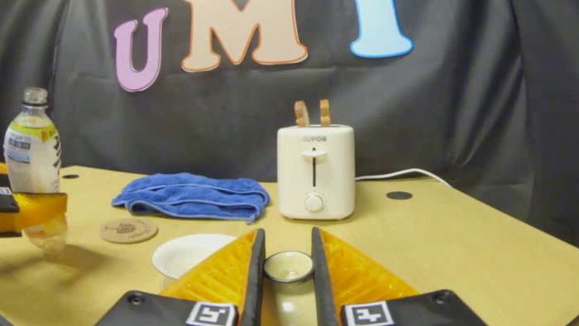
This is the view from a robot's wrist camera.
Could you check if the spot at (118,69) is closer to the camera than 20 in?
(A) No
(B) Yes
(A) No
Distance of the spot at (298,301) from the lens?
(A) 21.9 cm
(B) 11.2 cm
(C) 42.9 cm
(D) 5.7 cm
(B) 11.2 cm
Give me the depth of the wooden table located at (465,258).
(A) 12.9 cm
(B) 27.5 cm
(B) 27.5 cm
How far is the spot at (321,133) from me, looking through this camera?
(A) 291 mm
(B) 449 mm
(B) 449 mm
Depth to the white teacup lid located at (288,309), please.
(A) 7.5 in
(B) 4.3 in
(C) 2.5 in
(B) 4.3 in
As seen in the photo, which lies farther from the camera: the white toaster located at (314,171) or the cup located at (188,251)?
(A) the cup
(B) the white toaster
(B) the white toaster
